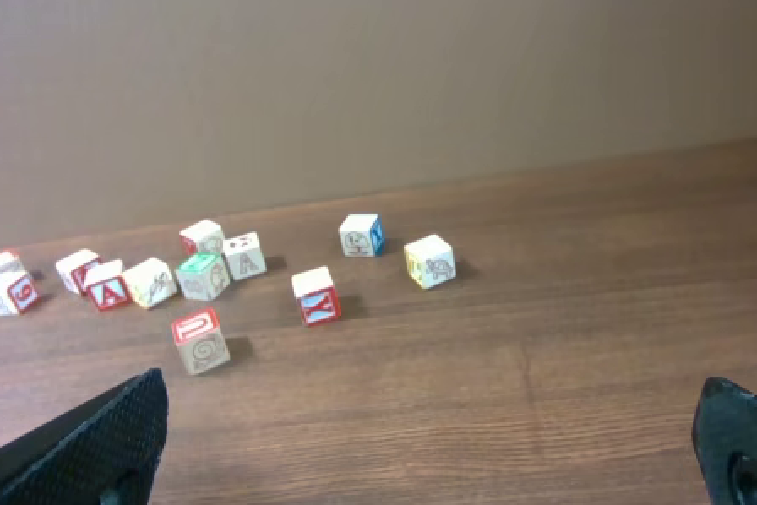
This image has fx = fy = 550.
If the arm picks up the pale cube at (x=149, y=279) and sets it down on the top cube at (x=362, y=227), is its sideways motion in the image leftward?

no

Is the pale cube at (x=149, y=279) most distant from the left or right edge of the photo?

right

